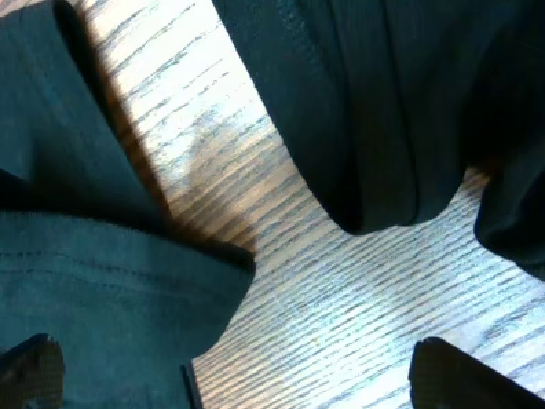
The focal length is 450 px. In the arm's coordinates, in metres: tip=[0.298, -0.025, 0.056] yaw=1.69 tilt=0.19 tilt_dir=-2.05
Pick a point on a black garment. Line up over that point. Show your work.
Black garment: pixel (442, 61)
Spot straight below the gripper: (265, 237)
Gap right in the picture: about 0.047 m
Gap up in the picture: about 0.060 m
Picture right, in the arm's axes = (cos(yaw), sin(yaw)) = (cos(1.69), sin(1.69)) = (-0.119, 0.993)
Picture up, in the arm's axes = (-sin(yaw), cos(yaw)) = (-0.993, -0.119)
Move = gap right * picture right + gap up * picture up = 0.047 * (-0.119, 0.993) + 0.060 * (-0.993, -0.119) = (-0.065, 0.040) m
Goal = tip + move = (0.298, -0.025) + (-0.065, 0.040) = (0.233, 0.015) m
Length of the move = sqrt((-0.065)^2 + 0.040^2) = 0.076 m
Already lined up (within 0.02 m)? 0.076 >= 0.02, so no
